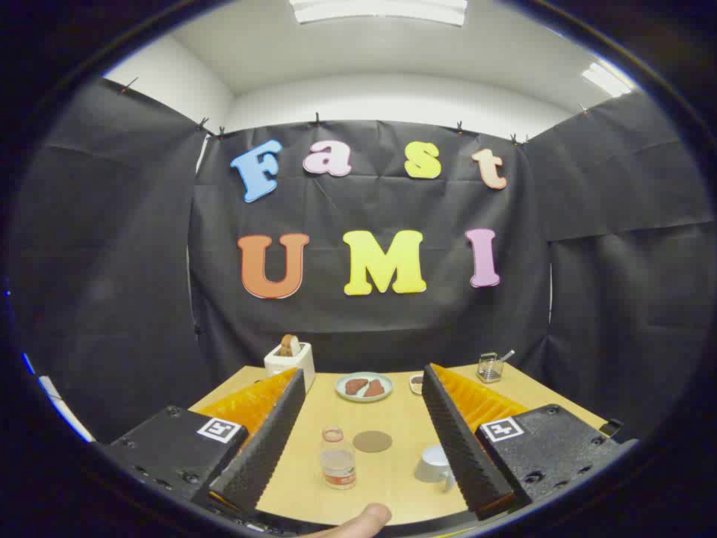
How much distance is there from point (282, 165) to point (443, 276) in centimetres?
96.6

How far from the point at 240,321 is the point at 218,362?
0.280 metres

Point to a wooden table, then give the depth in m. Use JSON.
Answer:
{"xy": [393, 456], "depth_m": 0.373}

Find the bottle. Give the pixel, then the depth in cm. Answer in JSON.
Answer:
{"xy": [336, 457], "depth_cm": 25.9}

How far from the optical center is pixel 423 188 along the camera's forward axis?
1069mm

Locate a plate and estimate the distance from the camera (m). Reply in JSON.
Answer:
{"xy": [364, 387], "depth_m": 0.728}

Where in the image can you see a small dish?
(416, 384)

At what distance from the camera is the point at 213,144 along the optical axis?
3.401 ft

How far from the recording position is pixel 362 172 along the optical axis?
107.0 cm

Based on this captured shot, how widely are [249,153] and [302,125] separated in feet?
1.098

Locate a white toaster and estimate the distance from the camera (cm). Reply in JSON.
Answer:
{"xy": [291, 361], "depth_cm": 68.0}

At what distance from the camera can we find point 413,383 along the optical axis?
752 mm

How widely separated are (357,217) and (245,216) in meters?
0.521

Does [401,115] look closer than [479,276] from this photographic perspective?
No

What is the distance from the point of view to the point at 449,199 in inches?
41.91

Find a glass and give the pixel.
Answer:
(489, 366)

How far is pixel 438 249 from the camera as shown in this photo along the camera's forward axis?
103.6 cm

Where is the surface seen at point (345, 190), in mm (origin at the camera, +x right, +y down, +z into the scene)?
(-60, -406, 1059)

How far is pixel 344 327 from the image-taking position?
979mm

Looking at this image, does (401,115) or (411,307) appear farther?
(401,115)

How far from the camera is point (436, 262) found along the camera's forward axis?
1028 millimetres

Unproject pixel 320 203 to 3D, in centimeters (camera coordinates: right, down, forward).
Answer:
(-16.8, -33.5, 105.0)

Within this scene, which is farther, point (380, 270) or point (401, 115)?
point (401, 115)
